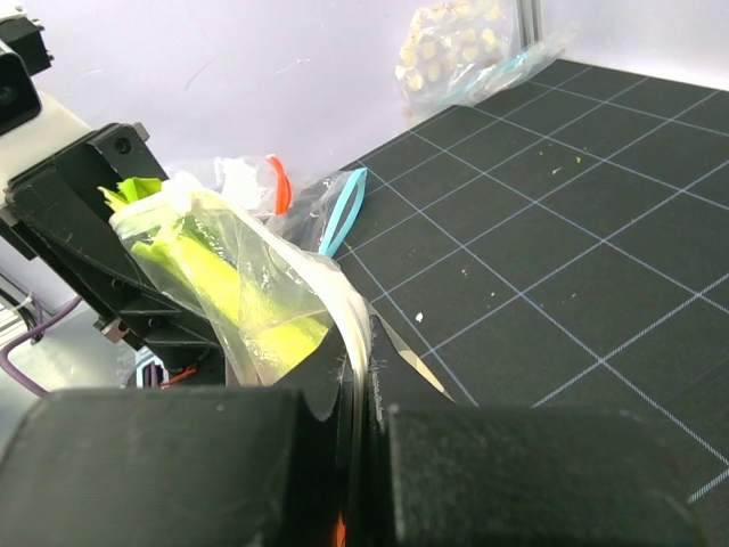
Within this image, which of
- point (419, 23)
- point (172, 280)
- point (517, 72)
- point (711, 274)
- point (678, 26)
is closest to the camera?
point (172, 280)

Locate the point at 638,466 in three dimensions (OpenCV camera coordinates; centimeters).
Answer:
(1.9, 1.4, 3.1)

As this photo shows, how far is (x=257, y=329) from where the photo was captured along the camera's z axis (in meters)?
0.165

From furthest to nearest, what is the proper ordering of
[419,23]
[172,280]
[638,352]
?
[419,23] → [638,352] → [172,280]

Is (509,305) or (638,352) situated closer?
(638,352)

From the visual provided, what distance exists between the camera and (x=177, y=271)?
0.187m

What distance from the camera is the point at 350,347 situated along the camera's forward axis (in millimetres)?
107

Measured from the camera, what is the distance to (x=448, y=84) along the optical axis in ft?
2.537

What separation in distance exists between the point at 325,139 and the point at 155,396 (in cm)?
79.7

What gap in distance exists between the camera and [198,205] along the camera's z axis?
17.5 centimetres

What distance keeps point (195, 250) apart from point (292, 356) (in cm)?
6.0

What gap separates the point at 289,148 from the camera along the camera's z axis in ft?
2.538

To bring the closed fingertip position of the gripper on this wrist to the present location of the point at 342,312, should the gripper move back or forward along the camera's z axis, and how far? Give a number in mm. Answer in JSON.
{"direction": "back", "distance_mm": 36}

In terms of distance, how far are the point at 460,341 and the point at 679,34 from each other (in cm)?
54.4

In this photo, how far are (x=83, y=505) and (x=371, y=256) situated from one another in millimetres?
547

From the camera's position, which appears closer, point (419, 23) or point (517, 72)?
point (419, 23)

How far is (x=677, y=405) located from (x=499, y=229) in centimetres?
26.0

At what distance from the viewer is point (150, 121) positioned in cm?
66.6

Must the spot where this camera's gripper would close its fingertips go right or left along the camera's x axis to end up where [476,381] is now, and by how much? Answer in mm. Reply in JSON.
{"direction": "right", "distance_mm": 102}

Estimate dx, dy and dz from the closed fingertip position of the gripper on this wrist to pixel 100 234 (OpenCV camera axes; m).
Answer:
(-0.118, -0.036, 0.053)

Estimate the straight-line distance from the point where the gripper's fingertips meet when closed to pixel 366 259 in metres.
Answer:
0.427

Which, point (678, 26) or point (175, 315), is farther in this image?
point (678, 26)

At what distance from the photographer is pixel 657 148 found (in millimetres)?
535

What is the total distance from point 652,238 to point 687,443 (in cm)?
49.2

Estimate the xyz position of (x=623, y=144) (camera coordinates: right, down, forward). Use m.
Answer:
(0.327, -0.164, 0.562)

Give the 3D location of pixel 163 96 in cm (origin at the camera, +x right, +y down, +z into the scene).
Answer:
(-30.1, -26.2, 65.7)

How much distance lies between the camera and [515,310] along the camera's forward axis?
0.439 m
